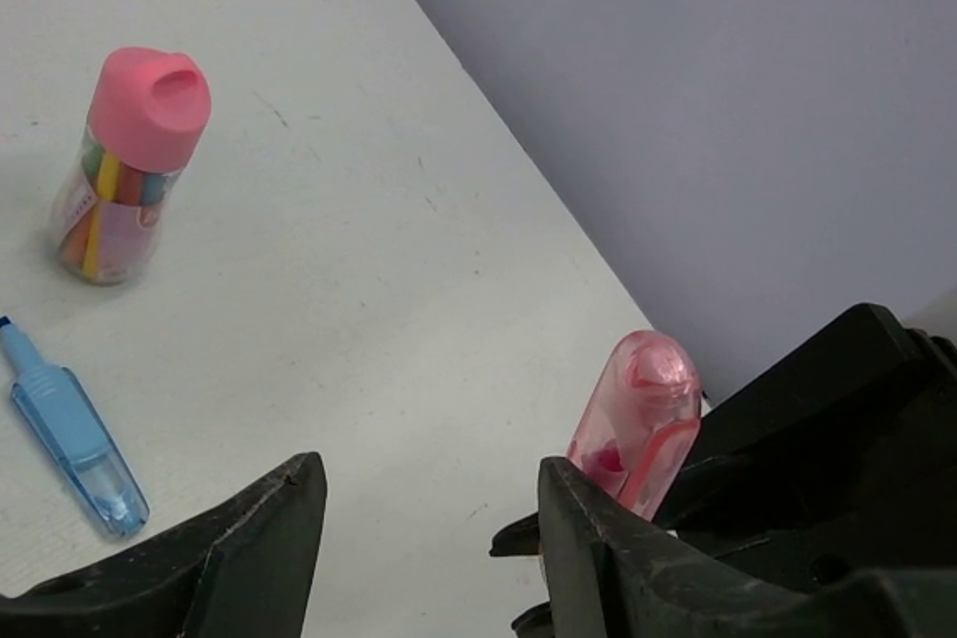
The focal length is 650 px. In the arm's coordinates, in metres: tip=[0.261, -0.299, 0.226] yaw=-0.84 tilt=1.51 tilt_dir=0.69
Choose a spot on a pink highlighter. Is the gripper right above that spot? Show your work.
Pink highlighter: at (640, 422)
Spot straight below the gripper: (429, 469)
Offset right in the picture ~ 0.006 m
Offset up in the picture ~ -0.012 m (measured parallel to the ground, though from here the point appears above the landing spot)
Picture right, in the arm's axes = (cos(yaw), sin(yaw)) = (cos(-0.84), sin(-0.84)) = (0.667, -0.745)
Picture up, in the arm's axes = (-sin(yaw), cos(yaw)) = (0.745, 0.667)
Move = offset right * picture right + offset up * picture up = 0.006 * (0.667, -0.745) + (-0.012) * (0.745, 0.667) = (-0.005, -0.012) m
Target = tip + move = (0.261, -0.299) + (-0.005, -0.012) = (0.256, -0.311) m
Distance to move = sqrt((-0.005)**2 + (-0.012)**2) = 0.013 m
Lined up (within 0.02 m)? 0.013 < 0.02, so yes
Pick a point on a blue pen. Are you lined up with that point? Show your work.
Blue pen: at (50, 397)
Spot straight below the gripper: (429, 469)
Offset right in the picture ~ -0.080 m
Offset up in the picture ~ 0.093 m
Picture right, in the arm's axes = (cos(yaw), sin(yaw)) = (cos(-0.84), sin(-0.84)) = (0.667, -0.745)
Picture up, in the arm's axes = (-sin(yaw), cos(yaw)) = (0.745, 0.667)
Move = offset right * picture right + offset up * picture up = -0.080 * (0.667, -0.745) + 0.093 * (0.745, 0.667) = (0.016, 0.122) m
Target = tip + move = (0.261, -0.299) + (0.016, 0.122) = (0.277, -0.177) m
Distance to move = sqrt(0.016**2 + 0.122**2) = 0.123 m
Lined up (within 0.02 m)? 0.123 >= 0.02, so no
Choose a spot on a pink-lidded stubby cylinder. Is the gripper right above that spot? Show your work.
Pink-lidded stubby cylinder: at (150, 112)
Spot straight below the gripper: (429, 469)
Offset right in the picture ~ -0.087 m
Offset up in the picture ~ 0.162 m
Picture right, in the arm's axes = (cos(yaw), sin(yaw)) = (cos(-0.84), sin(-0.84)) = (0.667, -0.745)
Picture up, in the arm's axes = (-sin(yaw), cos(yaw)) = (0.745, 0.667)
Move = offset right * picture right + offset up * picture up = -0.087 * (0.667, -0.745) + 0.162 * (0.745, 0.667) = (0.063, 0.173) m
Target = tip + move = (0.261, -0.299) + (0.063, 0.173) = (0.324, -0.126) m
Distance to move = sqrt(0.063**2 + 0.173**2) = 0.184 m
Lined up (within 0.02 m)? 0.184 >= 0.02, so no
